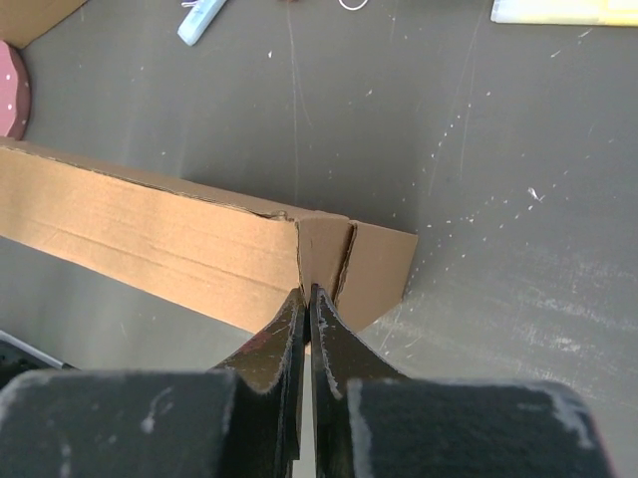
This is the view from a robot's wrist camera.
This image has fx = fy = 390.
depth from camera for the point at (x=210, y=61)
[A] 60.7 centimetres [B] 40.9 centimetres
=> B
Work out whether the point at (x=71, y=256) or the point at (x=328, y=361) is the more distant one.
[A] the point at (x=328, y=361) [B] the point at (x=71, y=256)
=> B
i need the depth for the point at (x=187, y=231)
[A] 18.7 centimetres [B] 45.7 centimetres [C] 29.2 centimetres [D] 11.9 centimetres
=> A
